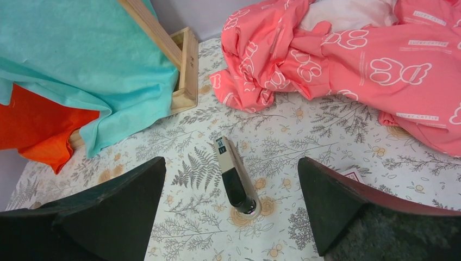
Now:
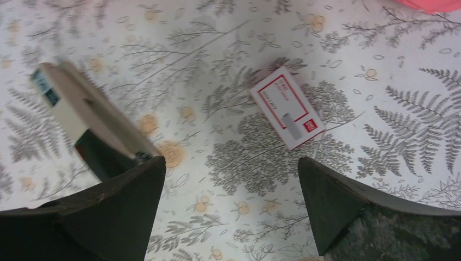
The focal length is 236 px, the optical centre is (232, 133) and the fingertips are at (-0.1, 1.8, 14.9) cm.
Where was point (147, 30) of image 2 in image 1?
[279, 135]
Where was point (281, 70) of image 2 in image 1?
[353, 170]
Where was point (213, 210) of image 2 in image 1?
[282, 259]
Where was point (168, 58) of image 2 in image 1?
[286, 151]
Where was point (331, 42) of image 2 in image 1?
[389, 163]
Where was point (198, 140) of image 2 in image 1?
[288, 202]
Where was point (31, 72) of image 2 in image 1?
[211, 141]
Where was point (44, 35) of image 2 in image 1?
[226, 127]
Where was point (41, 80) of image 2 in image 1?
[220, 142]
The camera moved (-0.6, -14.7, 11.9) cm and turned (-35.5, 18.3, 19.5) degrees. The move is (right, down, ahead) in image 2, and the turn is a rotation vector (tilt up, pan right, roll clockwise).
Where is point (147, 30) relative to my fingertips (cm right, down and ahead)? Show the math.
Same point in image 1: (279, 135)
Lens distortion: small
Corrected for the turn = (279, 135) rotated by (35.5, -18.3, -19.5) degrees = (171, -36)
Disparity in y = -36 - 30 = -66 px
Pixels from centre = -36 - 133 = -169 px
Depth = (focal length * move down - pixels from centre * move ahead) / disparity = (236 * (-14.7) - (-169) * 11.9) / (-66) = (-3469.2 - (-2011.1)) / (-66) = -1458.1 / (-66) = 22.1 cm
Right of the camera ≈ -8.1 cm
Down from the camera ≈ -9.7 cm
From the fingertips = (right, down, depth) - fingertips = (-8.1, -9.7, 22.1) - (-0.1, 1.8, 14.9) = (-8.0, -11.5, 7.2) cm
Between the fingers? no
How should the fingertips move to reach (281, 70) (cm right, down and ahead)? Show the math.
Same point in image 1: (353, 170)
Lens distortion: small
Corrected for the turn = (353, 170) rotated by (35.5, -18.3, -19.5) degrees = (258, -13)
Disparity in y = -13 - 70 = -83 px
Pixels from centre = -13 - 133 = -146 px
Depth = (focal length * move down - pixels from centre * move ahead) / disparity = (236 * (-14.7) - (-146) * 11.9) / (-83) = (-3469.2 - (-1737.4)) / (-83) = -1731.8 / (-83) = 20.9 cm
Right of the camera = (x - centre x) * depth / focal length = (281 - 232) * 20.9 / 236 = 4.3 cm
Down from the camera = (y - centre y) * depth / focal length = (70 - 133) * 20.9 / 236 = -5.6 cm
From the fingertips = (right, down, depth) - fingertips = (4.3, -5.6, 20.9) - (-0.1, 1.8, 14.9) = (4.4, -7.4, 6.0) cm
Between the fingers? no
